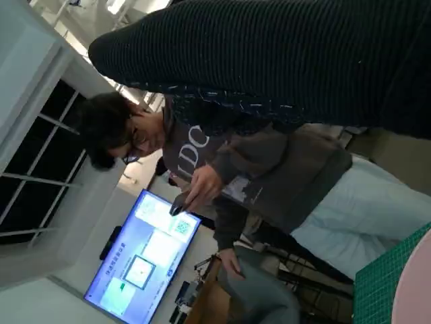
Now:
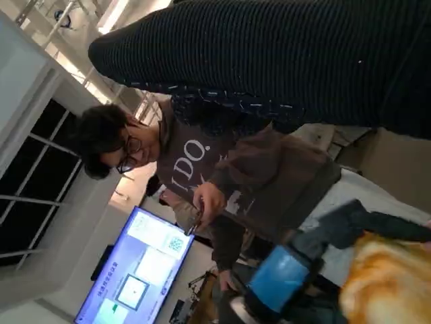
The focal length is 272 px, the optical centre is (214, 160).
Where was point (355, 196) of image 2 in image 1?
[369, 183]
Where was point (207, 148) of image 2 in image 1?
hidden
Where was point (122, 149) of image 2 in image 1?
moved
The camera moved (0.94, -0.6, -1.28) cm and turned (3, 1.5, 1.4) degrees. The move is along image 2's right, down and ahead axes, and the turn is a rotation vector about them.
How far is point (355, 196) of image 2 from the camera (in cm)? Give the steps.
Same point in image 1: (369, 183)
Lens distortion: small
Without the rotation = (369, 183) rotated by (-3, -1.5, -1.4) degrees = (361, 193)
Disparity in x = 361 - 355 = 6 px, too small to triangulate
Estimated depth ≈ 63.5 cm
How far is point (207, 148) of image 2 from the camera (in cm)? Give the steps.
Same point in image 1: hidden, so can't triangulate
Estimated depth ≈ 70.2 cm
